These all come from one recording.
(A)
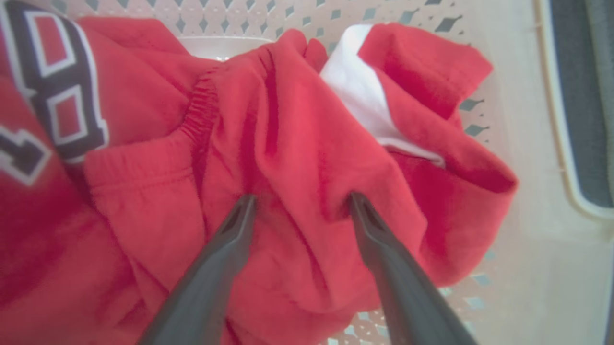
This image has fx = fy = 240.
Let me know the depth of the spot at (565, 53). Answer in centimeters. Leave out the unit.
17.3

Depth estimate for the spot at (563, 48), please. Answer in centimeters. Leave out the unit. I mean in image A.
17.3

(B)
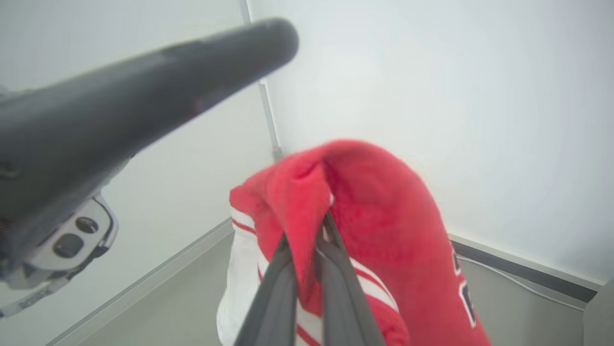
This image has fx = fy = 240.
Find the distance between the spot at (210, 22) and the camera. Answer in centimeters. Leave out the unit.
60.3

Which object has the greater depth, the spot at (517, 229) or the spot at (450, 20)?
spot at (517, 229)

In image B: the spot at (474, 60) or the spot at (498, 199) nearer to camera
spot at (474, 60)

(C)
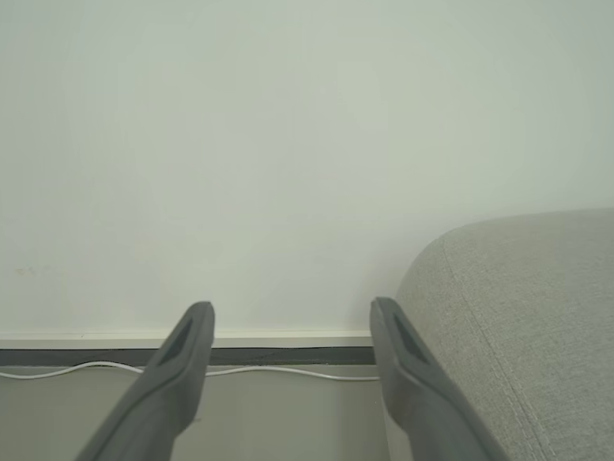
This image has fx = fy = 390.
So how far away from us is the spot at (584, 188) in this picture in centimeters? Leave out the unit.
52.2

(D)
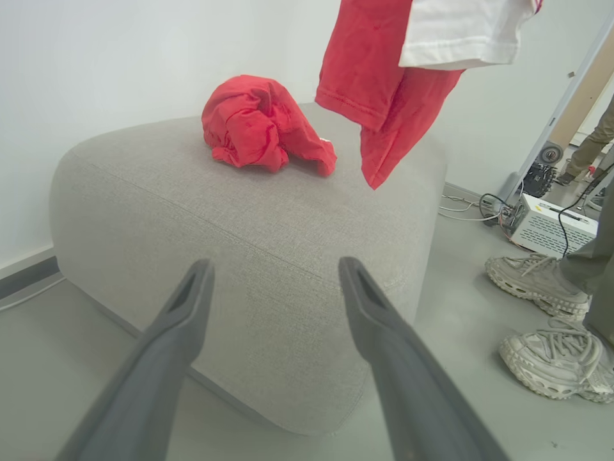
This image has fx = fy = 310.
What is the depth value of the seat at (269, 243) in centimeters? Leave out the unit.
33.6

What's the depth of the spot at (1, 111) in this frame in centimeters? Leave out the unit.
43.8

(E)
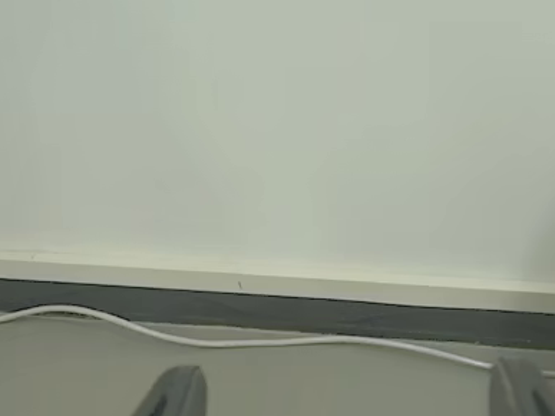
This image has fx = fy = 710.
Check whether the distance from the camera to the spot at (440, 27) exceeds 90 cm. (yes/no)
No

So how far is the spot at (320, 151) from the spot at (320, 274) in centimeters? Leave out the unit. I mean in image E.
12.7

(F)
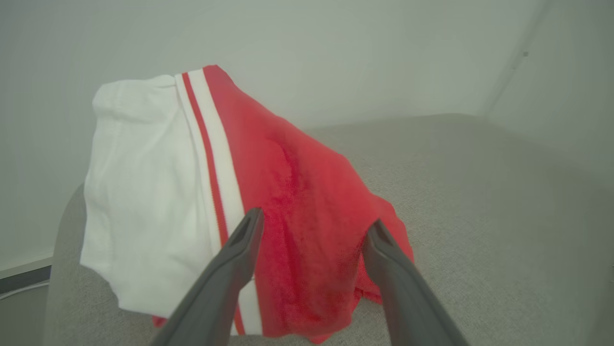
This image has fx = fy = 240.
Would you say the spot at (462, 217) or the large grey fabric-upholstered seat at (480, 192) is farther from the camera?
large grey fabric-upholstered seat at (480, 192)

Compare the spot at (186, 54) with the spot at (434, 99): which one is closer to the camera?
spot at (186, 54)

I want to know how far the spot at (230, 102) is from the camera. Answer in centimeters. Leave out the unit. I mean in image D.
38.5

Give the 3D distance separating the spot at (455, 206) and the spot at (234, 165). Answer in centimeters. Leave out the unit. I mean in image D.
131.7

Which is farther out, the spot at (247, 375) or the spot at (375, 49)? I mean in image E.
spot at (247, 375)

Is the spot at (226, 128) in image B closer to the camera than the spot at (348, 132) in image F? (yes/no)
No

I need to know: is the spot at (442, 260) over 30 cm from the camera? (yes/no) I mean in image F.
No

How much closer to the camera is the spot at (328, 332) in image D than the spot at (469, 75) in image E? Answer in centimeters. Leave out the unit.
21.4

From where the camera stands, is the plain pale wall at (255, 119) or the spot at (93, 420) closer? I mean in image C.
plain pale wall at (255, 119)

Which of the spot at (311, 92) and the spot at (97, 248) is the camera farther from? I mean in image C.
spot at (97, 248)

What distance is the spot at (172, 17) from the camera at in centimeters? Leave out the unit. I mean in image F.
37.3

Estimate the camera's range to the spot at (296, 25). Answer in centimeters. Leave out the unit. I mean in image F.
47.3

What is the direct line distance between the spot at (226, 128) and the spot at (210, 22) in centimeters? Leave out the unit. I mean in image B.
27.0

